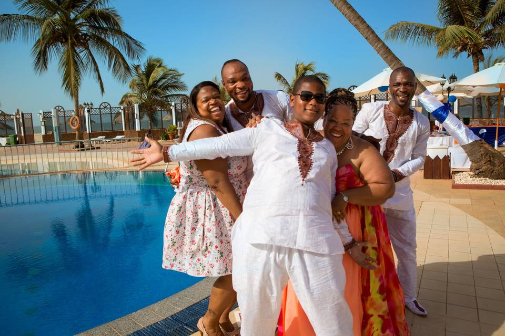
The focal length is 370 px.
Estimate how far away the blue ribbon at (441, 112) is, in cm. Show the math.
Edge pixels: (433, 116), (449, 104)
Actual size ≈ 19.5 cm
Size in pixels = √((449 - 433)² + (116 - 104)²) = 20 px
Depth = focal length · actual size / size in pixels = 370 · 19.5 / 20 = 360.8 cm
